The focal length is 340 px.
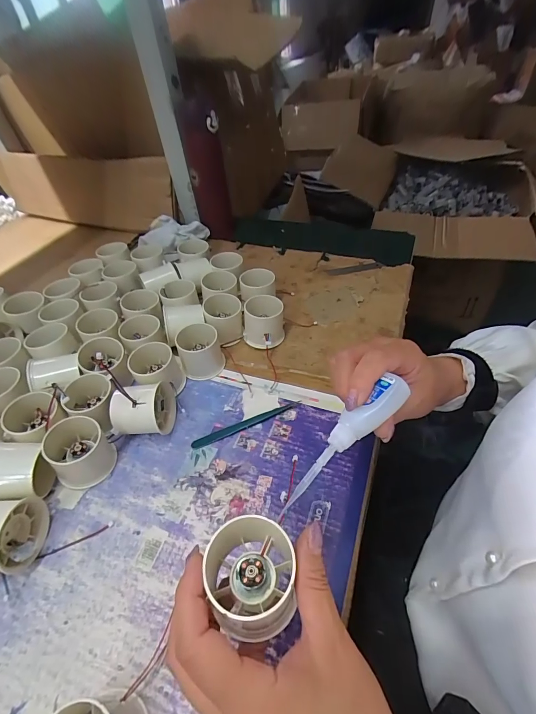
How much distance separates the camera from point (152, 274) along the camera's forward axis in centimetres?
51.3

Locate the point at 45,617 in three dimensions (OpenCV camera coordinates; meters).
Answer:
(-0.178, 0.208, 0.274)

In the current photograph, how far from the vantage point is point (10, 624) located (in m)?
0.272

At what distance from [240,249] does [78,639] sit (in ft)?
1.891

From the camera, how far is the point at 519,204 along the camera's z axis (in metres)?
1.464

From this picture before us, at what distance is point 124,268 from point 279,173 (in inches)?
31.03

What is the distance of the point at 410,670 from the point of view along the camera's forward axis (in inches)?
10.68

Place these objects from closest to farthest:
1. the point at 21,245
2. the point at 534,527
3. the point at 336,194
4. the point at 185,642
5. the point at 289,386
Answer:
the point at 185,642 → the point at 534,527 → the point at 289,386 → the point at 21,245 → the point at 336,194

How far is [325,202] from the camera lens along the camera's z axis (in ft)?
3.971

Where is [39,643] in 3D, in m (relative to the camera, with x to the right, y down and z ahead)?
(-0.175, 0.220, 0.263)

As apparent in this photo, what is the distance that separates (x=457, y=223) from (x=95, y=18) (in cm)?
114.5

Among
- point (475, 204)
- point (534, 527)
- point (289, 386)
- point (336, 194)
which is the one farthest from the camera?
point (475, 204)

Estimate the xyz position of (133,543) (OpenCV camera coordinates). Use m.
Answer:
(-0.120, 0.167, 0.307)

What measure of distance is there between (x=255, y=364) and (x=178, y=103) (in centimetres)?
41.6

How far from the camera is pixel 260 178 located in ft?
3.495

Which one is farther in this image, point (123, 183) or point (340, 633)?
point (123, 183)

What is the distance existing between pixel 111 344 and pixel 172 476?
0.177 meters

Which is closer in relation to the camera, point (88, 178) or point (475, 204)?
point (88, 178)

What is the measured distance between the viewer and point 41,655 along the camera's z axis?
0.258 meters

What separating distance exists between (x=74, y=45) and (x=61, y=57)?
0.053 meters

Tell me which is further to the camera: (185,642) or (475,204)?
(475,204)

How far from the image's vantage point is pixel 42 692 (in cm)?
24.4

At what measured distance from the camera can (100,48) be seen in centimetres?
52.6
